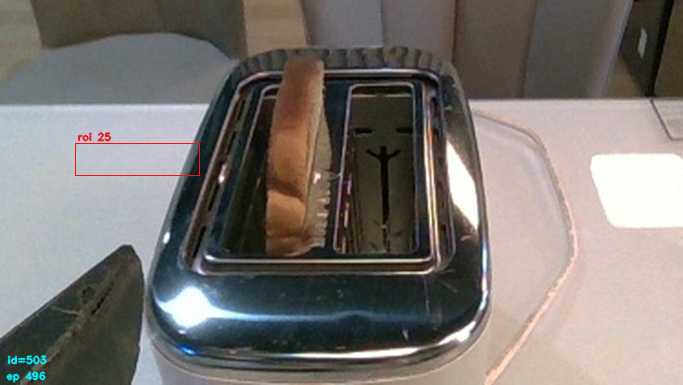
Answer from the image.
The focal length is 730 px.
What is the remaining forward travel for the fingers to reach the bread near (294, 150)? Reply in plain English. The axial distance from the jaws to the bread near (294, 150) is 20.7cm.
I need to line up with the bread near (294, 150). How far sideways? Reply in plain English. Compared with the fingertips, the bread near (294, 150) sits off to the side by 4.9cm left.
